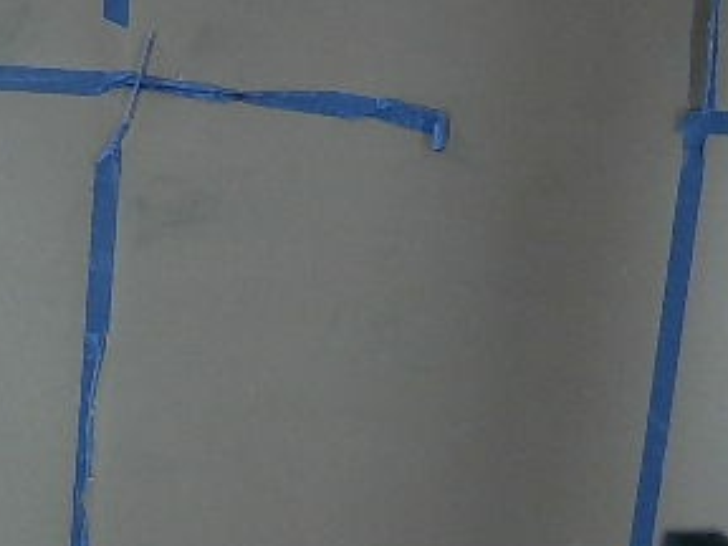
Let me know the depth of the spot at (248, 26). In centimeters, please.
45.2 cm

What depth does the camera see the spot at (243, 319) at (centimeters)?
48.2 cm

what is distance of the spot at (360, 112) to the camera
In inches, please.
18.5 in

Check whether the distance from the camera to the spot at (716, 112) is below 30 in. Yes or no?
yes

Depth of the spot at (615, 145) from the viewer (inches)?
19.4 in

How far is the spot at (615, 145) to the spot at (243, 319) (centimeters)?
16.7 cm

